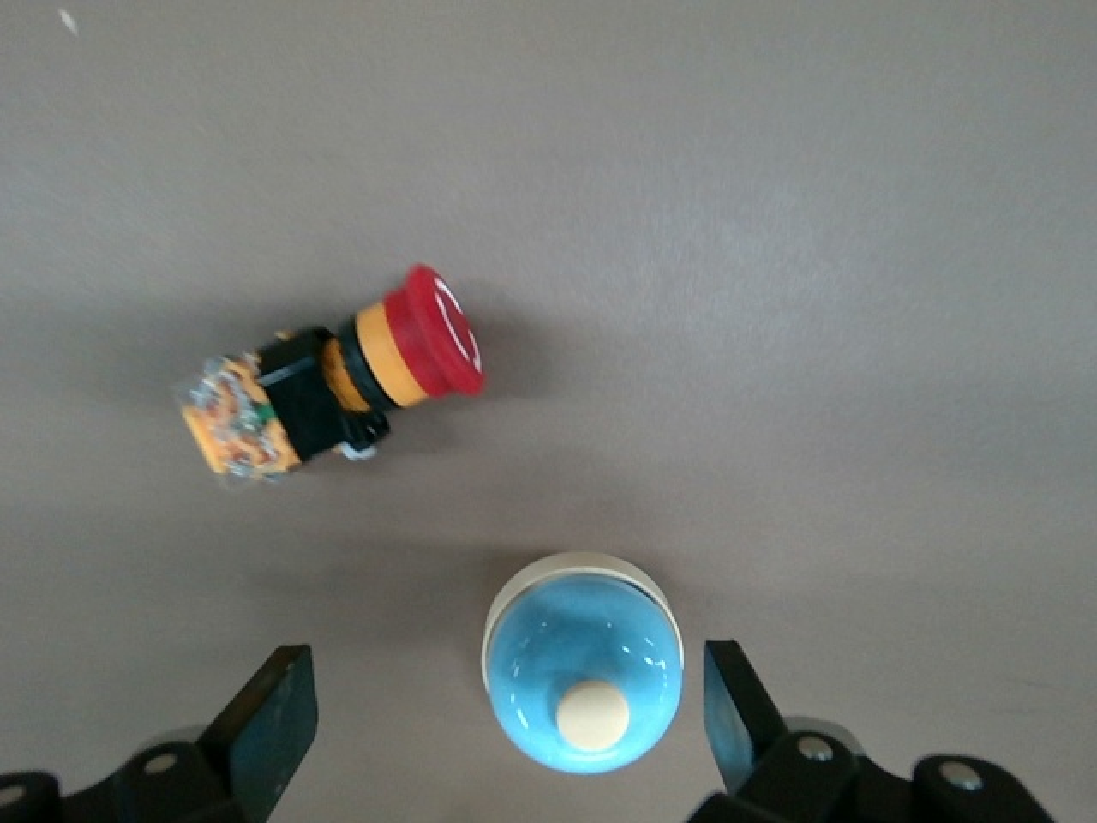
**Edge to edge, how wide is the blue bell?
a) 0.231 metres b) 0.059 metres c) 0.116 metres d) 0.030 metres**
b

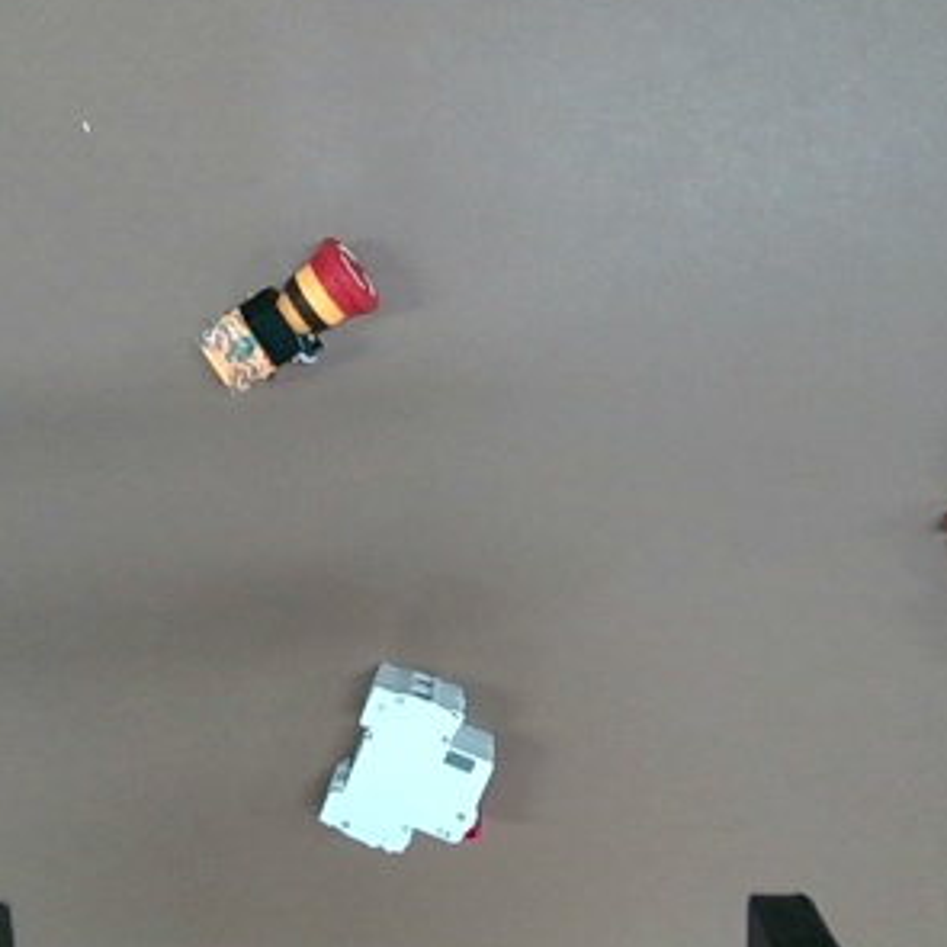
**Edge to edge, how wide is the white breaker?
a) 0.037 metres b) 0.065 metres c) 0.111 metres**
b

